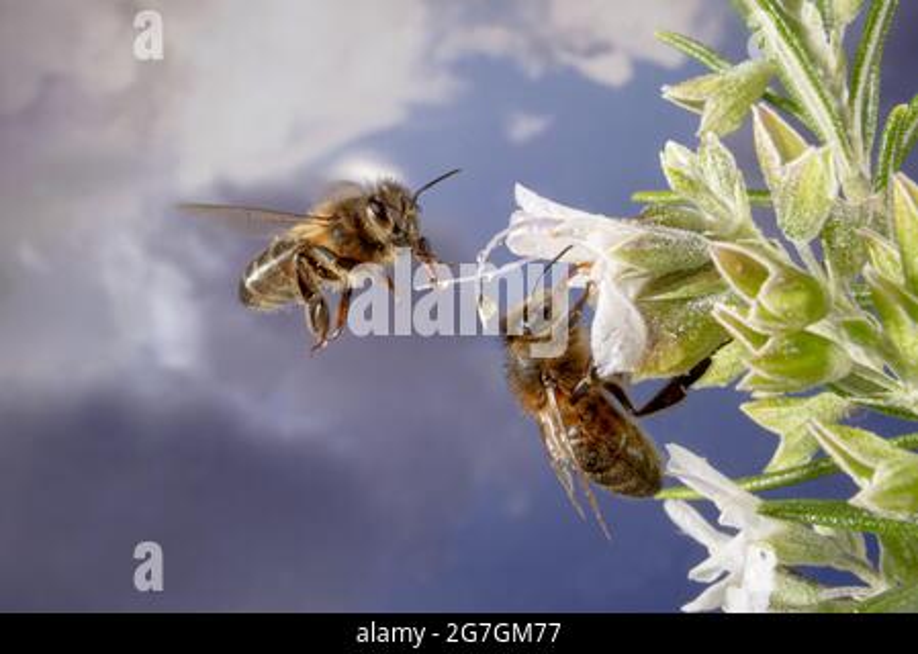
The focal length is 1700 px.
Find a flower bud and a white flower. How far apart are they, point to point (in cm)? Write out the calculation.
Flower bud: pixel (722, 95), depth ≈ 11.7 cm
White flower: pixel (753, 544), depth ≈ 11.5 cm
Offset in the image plane ≈ 3.1 cm
Depth offset = 11.7 − 11.5 = 0.2 cm
Straight-line distance = √(offset in the image plane² + depth offset²) = √(3.1² + 0.2²) = 3.1 cm
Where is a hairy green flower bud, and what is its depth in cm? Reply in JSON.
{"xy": [800, 360], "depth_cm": 9.9}
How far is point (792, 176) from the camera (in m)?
0.101
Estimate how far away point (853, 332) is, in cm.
10.1
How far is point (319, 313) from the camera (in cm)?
16.5
